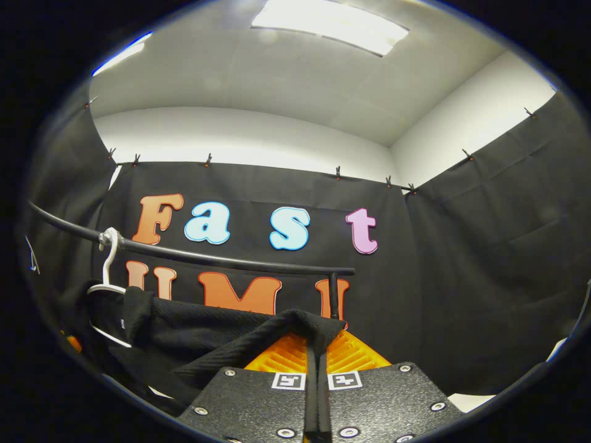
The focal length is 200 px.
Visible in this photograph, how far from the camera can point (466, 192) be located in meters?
0.877

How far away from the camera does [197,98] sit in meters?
1.633

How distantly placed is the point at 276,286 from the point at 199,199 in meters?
0.687

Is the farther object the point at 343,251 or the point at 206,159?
the point at 206,159

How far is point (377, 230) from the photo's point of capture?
113.6 centimetres

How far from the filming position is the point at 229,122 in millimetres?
1665

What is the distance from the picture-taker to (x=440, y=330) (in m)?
0.720

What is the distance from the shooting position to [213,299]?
0.782m

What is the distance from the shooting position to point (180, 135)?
139.6cm

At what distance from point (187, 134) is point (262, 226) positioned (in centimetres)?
129.4

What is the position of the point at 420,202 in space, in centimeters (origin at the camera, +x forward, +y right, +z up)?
(123.5, 91.2, 16.4)

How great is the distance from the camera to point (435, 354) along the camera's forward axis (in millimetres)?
654

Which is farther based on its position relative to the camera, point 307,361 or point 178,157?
point 178,157

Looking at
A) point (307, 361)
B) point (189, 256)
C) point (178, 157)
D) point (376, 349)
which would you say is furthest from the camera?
point (178, 157)

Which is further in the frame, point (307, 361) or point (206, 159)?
point (206, 159)

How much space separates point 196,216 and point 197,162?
0.479 metres

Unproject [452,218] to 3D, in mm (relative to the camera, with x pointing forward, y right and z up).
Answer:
(935, 968, 27)

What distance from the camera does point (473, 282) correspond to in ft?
2.210

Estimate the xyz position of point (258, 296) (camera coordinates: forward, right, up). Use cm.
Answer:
(83.7, -17.4, -38.7)

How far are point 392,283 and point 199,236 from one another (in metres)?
1.083

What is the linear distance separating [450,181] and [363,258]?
0.892 metres

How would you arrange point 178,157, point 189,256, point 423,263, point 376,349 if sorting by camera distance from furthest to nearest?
point 178,157, point 423,263, point 376,349, point 189,256

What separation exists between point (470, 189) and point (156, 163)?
82.94 inches
